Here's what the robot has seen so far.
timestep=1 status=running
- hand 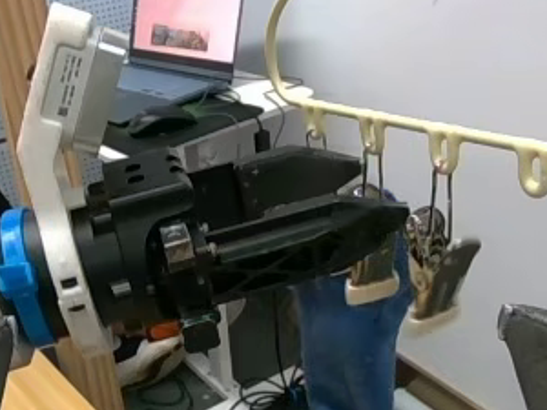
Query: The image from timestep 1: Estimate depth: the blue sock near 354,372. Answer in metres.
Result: Maybe 0.33m.
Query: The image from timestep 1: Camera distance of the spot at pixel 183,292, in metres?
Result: 0.24m from the camera.
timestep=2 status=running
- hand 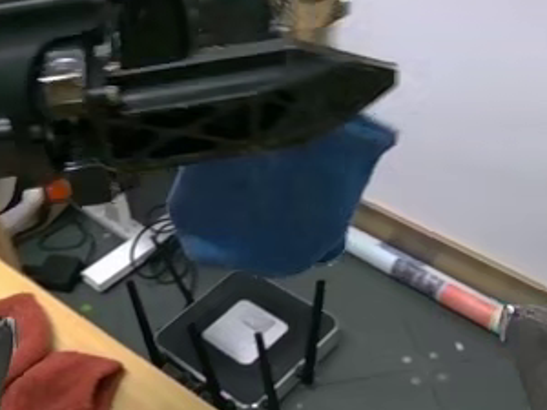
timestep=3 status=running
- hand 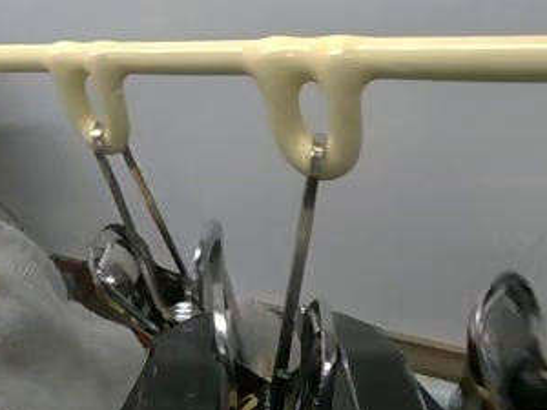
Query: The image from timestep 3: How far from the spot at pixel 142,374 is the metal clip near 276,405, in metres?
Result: I get 0.02m.
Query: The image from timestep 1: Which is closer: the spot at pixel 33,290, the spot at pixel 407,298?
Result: The spot at pixel 33,290 is nearer the lens.
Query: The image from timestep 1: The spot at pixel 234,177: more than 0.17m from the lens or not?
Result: Yep
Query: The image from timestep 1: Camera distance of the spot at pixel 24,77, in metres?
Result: 0.49m, roughly.
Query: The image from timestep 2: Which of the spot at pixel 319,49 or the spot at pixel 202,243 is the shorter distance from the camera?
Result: The spot at pixel 319,49 is closer.
